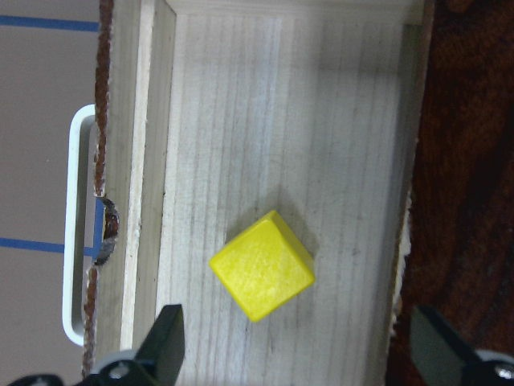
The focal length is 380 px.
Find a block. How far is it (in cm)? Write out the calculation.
Pixel: (265, 267)
Opposite edges: (240, 234), (289, 299)
Apparent span = sqrt((289 - 240)**2 + (299 - 234)**2) = 81 px
Actual span ~ 4.9 cm
Depth = focal length * actual span / apparent span = 380 * 4.9 / 81 = 23.0 cm
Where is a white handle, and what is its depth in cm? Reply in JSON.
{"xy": [83, 121], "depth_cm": 23.9}
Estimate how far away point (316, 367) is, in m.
0.279
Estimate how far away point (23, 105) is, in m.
0.391
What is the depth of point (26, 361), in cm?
41.6
